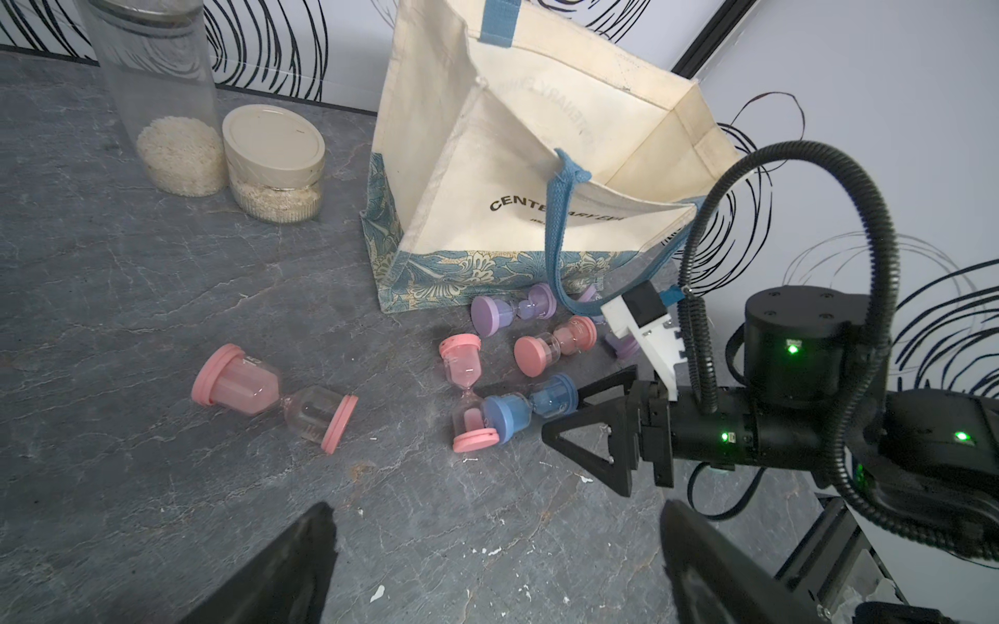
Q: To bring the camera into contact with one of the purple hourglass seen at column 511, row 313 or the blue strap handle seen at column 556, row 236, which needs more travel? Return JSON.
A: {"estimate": "the purple hourglass"}
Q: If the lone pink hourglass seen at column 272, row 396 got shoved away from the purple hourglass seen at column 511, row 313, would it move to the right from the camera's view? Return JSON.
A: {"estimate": "no"}
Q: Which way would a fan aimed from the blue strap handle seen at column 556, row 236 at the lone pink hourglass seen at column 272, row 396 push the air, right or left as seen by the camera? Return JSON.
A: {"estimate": "left"}
